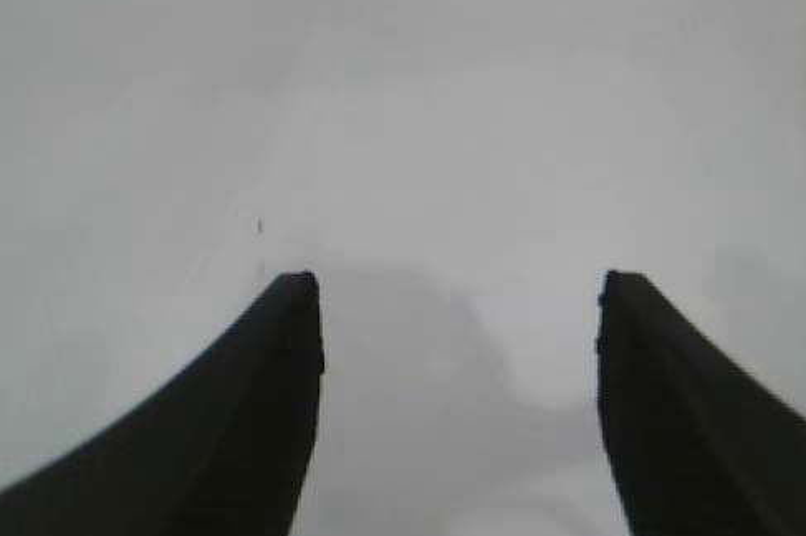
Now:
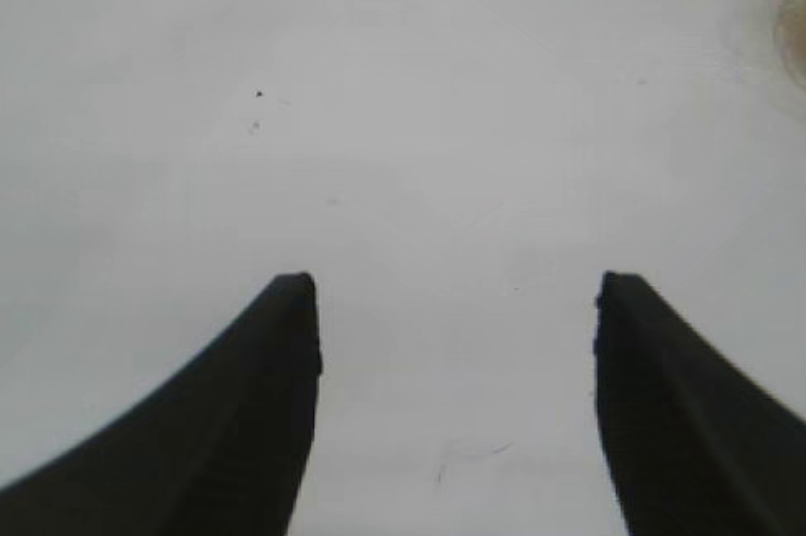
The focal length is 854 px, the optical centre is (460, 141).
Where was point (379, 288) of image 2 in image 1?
[419, 470]
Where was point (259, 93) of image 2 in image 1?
[260, 225]
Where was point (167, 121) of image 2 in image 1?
[168, 276]
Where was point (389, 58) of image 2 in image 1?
[402, 156]
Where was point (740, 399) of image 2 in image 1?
on the gripper
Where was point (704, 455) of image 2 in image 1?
on the gripper
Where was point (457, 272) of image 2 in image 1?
[500, 443]
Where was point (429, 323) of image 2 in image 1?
[474, 509]
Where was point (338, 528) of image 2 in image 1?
out of view
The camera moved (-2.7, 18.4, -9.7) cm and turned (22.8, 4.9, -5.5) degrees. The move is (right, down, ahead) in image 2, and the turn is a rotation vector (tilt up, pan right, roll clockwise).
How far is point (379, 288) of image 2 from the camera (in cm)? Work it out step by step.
Match in image 1: (419, 470)
Lens distortion: small
Corrected for the turn = (419, 470) rotated by (-22.8, -4.9, 5.5) degrees = (260, 957)
Parallax in y = 957 − 288 = 669 px
Pixels from centre = 957 − 141 = 816 px
Depth = (focal length × move down − pixels from centre × move ahead) ÷ parallax = (854 × 18.4 − 816 × (-9.7)) ÷ 669 = (15713.6 − (-7915.2)) ÷ 669 = 23628.8 ÷ 669 = 35.3 cm
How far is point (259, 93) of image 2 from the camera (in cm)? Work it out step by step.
Match in image 1: (260, 225)
Lens distortion: small
Corrected for the turn = (260, 225) rotated by (-22.8, -4.9, 5.5) degrees = (123, 582)
Parallax in y = 582 − 93 = 489 px
Pixels from centre = 582 − 141 = 441 px
Depth = (focal length × move down − pixels from centre × move ahead) ÷ parallax = (854 × 18.4 − 441 × (-9.7)) ÷ 489 = (15713.6 − (-4277.7)) ÷ 489 = 19991.3 ÷ 489 = 40.9 cm
